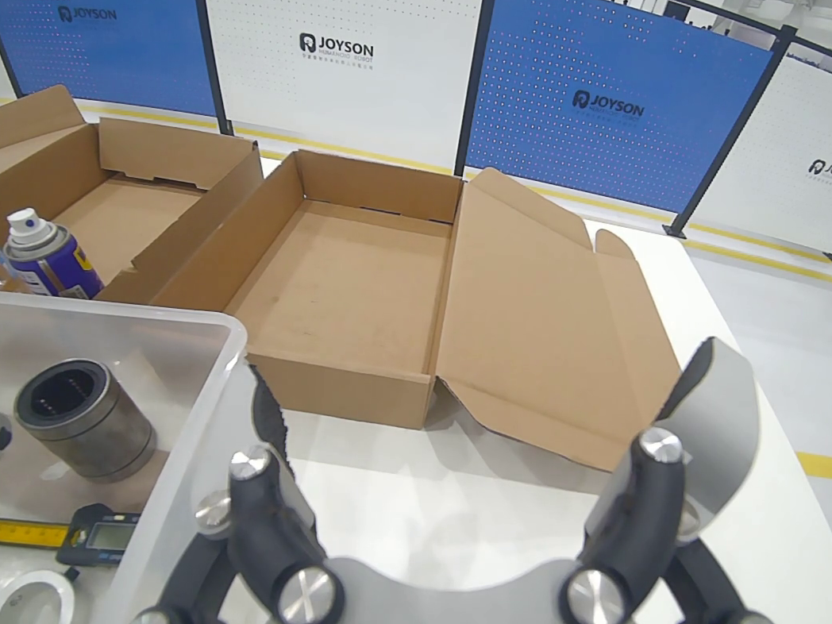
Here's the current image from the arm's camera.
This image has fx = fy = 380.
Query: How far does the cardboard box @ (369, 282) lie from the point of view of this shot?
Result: Approximately 41.5 cm.
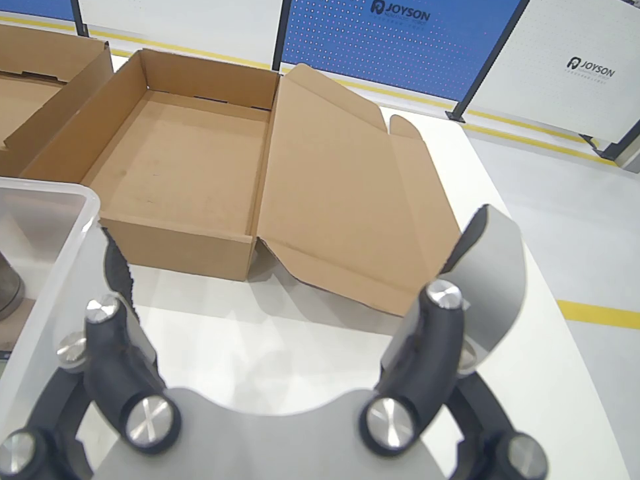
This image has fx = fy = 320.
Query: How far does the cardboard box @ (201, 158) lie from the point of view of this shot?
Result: Approximately 41.6 cm.
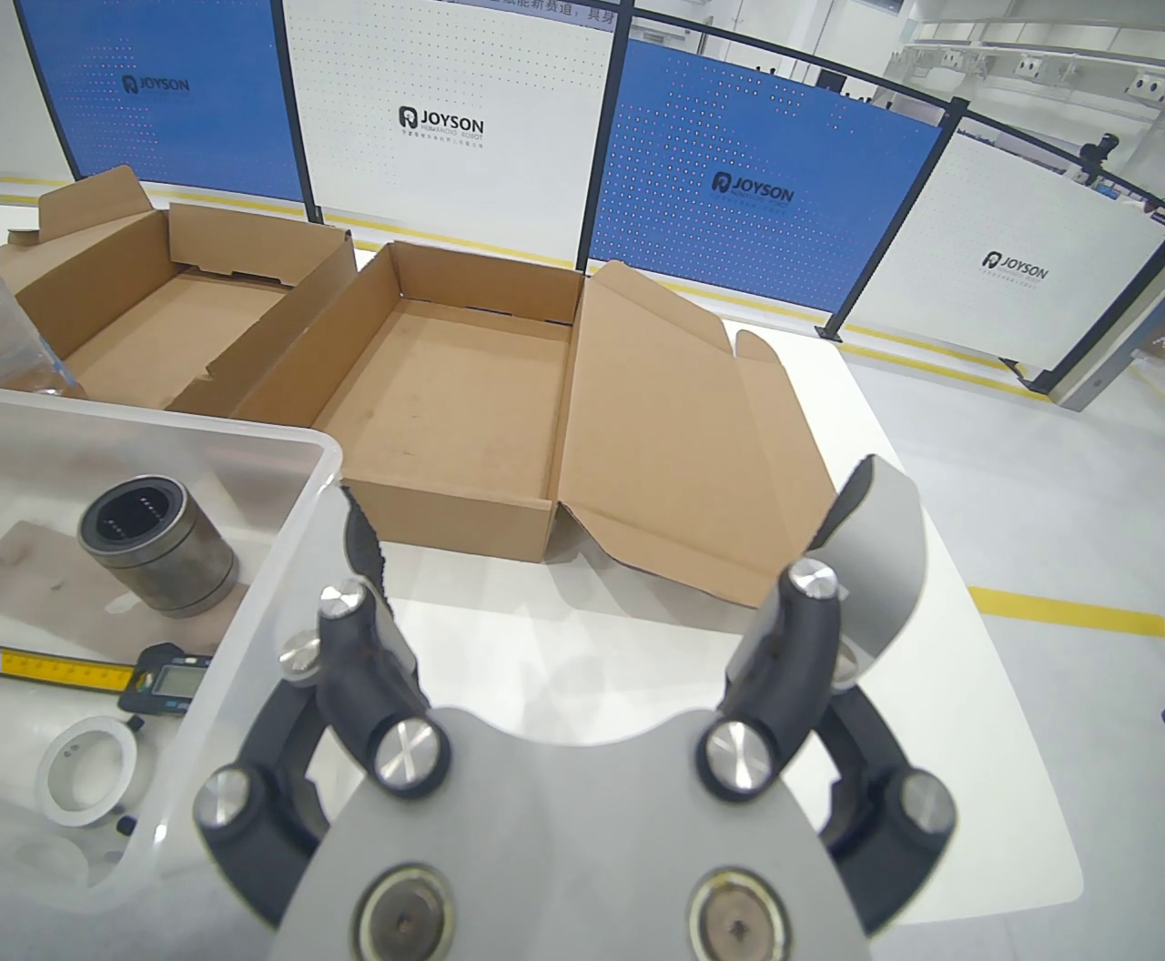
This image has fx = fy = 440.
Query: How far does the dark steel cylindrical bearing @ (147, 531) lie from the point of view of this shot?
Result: Approximately 20.3 cm.
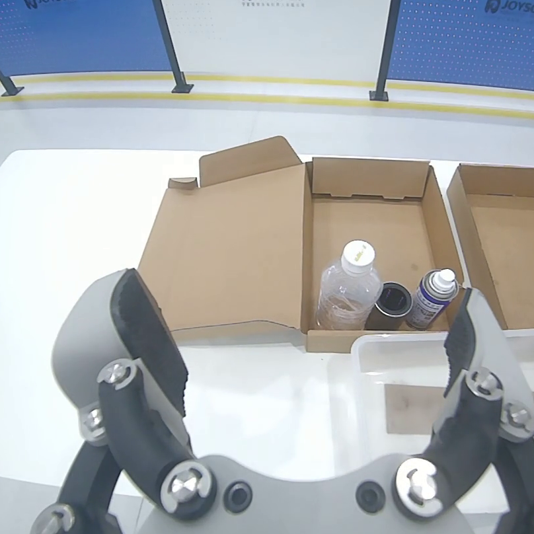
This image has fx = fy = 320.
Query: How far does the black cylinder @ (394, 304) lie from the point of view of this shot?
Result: Approximately 41.1 cm.
